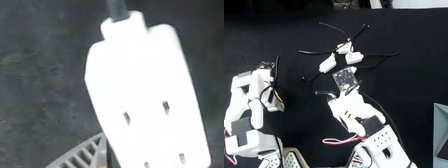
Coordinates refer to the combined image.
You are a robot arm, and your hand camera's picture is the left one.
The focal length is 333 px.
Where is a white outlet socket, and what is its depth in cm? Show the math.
Pixel: (147, 111)
Opposite edges: (86, 65), (178, 37)
Span in the image = √((178 - 86)² + (65 - 37)²) = 96 px
True span ≈ 2.7 cm
Depth = focal length · true span / span in the image = 333 · 2.7 / 96 = 9.4 cm
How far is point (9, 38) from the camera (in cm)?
10.1
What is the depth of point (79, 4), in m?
0.097
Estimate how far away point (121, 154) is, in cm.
10.6
